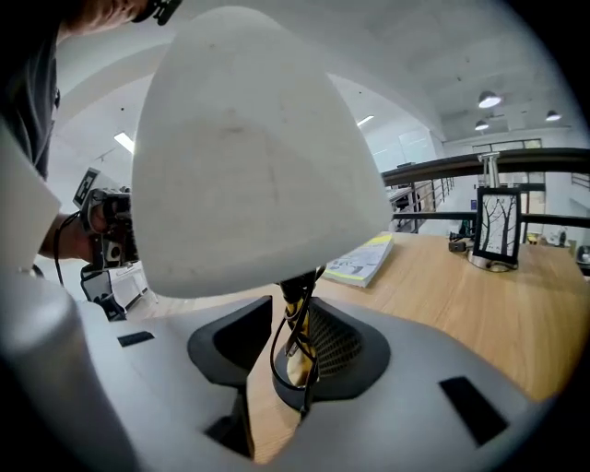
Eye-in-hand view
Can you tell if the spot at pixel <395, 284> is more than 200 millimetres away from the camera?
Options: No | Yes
Yes

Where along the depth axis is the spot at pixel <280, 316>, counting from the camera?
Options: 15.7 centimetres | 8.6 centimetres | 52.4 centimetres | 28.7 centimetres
28.7 centimetres

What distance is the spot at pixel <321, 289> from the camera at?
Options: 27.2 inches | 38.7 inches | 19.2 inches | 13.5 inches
13.5 inches

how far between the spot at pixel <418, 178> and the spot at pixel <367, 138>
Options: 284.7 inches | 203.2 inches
203.2 inches

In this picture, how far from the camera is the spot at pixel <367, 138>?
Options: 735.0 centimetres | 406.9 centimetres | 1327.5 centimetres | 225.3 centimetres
406.9 centimetres

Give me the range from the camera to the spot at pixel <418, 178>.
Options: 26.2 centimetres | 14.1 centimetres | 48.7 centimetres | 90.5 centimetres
48.7 centimetres

